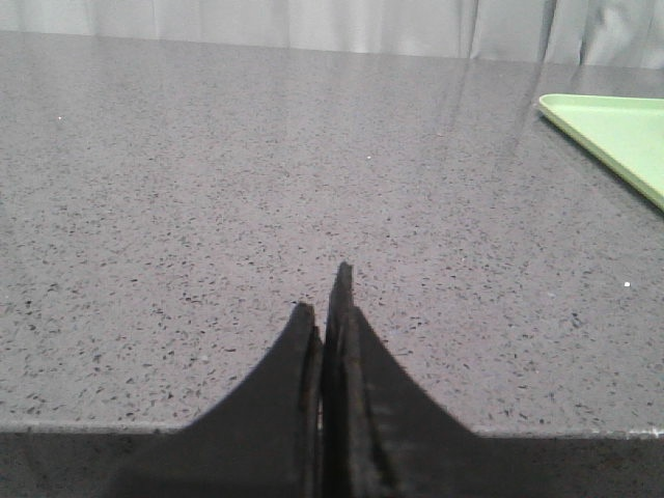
What is the distance between the camera and the point at (556, 454)?
about 0.176 metres
I'm checking: the point at (278, 232) further than 0.21 metres from the camera? (yes/no)
yes
Could you figure out which of the point at (612, 65) and the point at (23, 417) is farther away?
the point at (612, 65)
What depth would a depth sensor at the camera report for the point at (633, 47)?
about 0.742 metres
How far off is the point at (633, 47) from the point at (23, 417)?
about 0.849 metres
is the point at (86, 468) further away than 0.081 metres from cam
(yes/no)
yes
